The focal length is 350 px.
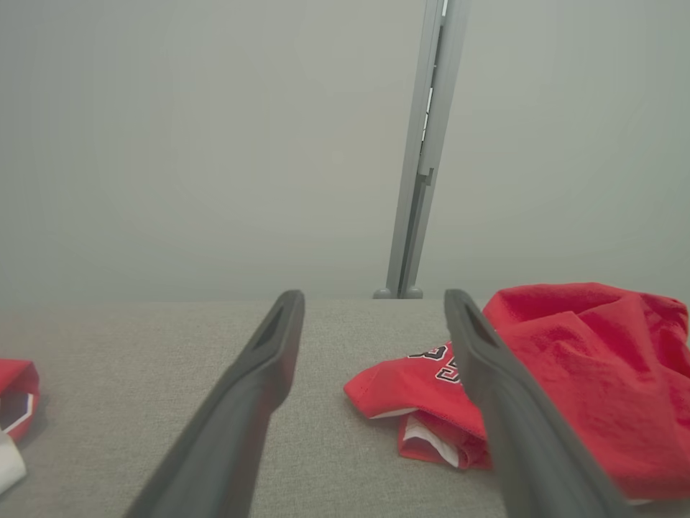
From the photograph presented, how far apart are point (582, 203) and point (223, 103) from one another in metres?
0.733

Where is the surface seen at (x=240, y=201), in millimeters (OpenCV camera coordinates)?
(-176, -99, 628)

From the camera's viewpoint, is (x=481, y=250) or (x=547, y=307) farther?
(x=481, y=250)

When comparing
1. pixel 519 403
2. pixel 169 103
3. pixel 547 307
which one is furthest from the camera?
pixel 169 103

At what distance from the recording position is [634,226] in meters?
0.755

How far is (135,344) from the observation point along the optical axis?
12.71 inches

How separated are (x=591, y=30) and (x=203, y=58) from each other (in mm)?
668

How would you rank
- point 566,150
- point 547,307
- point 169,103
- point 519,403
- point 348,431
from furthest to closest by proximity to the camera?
point 566,150 > point 169,103 > point 547,307 > point 348,431 > point 519,403

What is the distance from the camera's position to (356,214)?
666 mm

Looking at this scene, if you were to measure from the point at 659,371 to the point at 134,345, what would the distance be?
400 mm

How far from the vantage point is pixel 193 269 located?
661 mm

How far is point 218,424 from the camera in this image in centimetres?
6.6

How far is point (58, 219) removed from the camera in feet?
1.959

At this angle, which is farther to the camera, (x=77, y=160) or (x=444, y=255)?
(x=444, y=255)

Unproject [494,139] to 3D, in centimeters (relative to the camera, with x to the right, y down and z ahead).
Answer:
(28.7, -23.0, 64.8)

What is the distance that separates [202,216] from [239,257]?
93 mm

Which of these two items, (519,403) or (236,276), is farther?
(236,276)

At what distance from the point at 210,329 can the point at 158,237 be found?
351 millimetres

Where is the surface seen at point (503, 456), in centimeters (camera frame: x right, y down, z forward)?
(3.0, 3.8, 6.2)

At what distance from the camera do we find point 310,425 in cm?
24.3

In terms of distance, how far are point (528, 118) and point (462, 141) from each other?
138mm

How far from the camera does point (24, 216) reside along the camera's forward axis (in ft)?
1.931

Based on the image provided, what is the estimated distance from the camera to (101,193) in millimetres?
592
